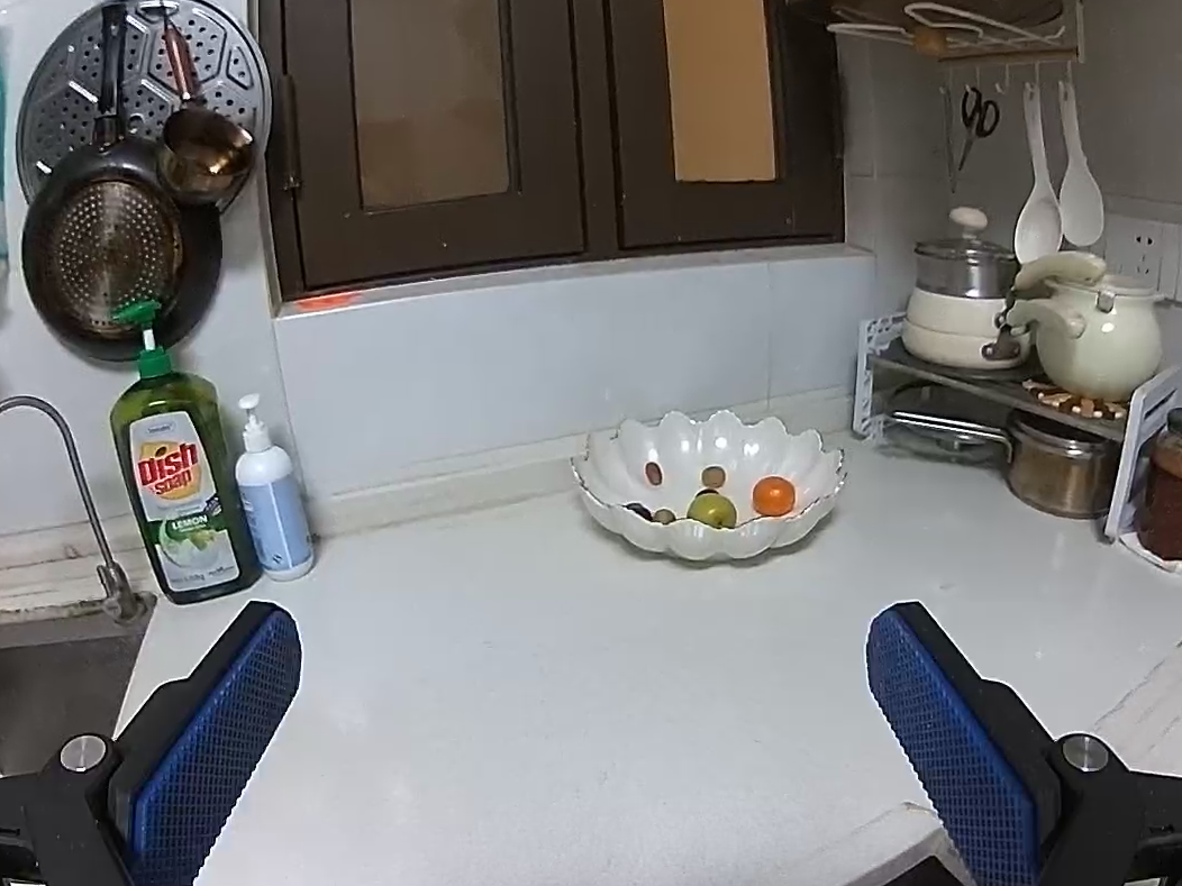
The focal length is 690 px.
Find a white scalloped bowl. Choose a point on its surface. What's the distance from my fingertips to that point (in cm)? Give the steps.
Where the fingertips would meet: at (583, 590), depth ~ 13.1 cm
White scalloped bowl: at (749, 450), depth ~ 80.0 cm
Ahead = object depth - fingertip depth = 80.0 - 13.1 = 66.9 cm
Right of the fingertips ~ 19.4 cm
Down from the fingertips ~ 1.3 cm
Distance = sqrt(ahead**2 + right**2 + down**2) = sqrt(66.9**2 + 19.4**2 + 1.3**2) = 69.7 cm
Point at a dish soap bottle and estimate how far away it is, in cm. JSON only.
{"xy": [170, 420], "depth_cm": 55.3}
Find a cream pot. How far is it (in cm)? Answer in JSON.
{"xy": [1093, 329], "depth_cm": 58.1}
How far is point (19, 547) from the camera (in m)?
0.609
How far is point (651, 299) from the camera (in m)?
0.803
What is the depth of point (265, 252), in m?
0.648
